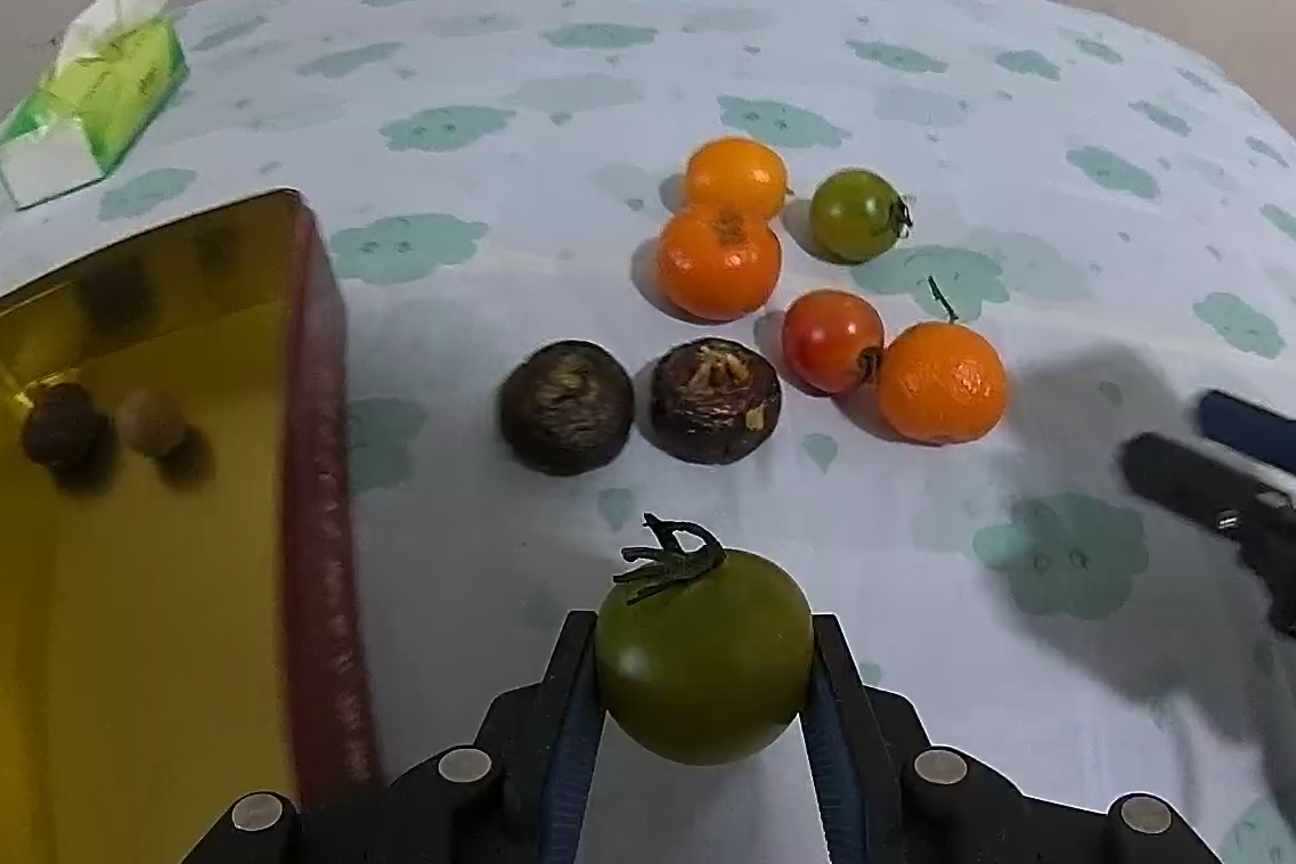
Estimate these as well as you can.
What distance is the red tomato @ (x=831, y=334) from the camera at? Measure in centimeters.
It's about 20.5 cm away.

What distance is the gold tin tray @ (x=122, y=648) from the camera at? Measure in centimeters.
It's about 15.1 cm away.

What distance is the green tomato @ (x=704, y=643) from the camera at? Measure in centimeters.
It's about 9.9 cm away.

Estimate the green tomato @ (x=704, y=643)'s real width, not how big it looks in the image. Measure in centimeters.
3.4 cm, roughly.

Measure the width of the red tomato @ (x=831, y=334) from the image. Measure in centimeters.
Close to 3.0 cm.

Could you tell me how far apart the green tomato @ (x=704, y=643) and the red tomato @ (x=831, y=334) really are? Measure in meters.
About 0.129 m.

